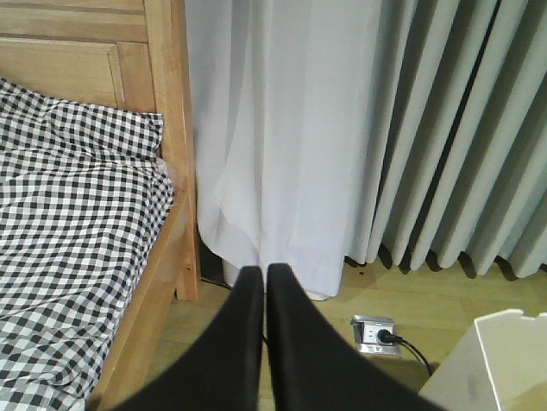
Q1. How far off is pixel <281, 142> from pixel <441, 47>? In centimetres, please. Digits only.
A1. 43.6

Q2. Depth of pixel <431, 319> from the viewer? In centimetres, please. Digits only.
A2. 129.7

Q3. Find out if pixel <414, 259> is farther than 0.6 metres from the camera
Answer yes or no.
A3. yes

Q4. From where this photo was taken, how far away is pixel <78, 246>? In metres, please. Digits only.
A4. 0.688

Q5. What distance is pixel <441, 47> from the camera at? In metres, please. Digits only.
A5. 1.005

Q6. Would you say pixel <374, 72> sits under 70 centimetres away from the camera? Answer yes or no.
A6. no

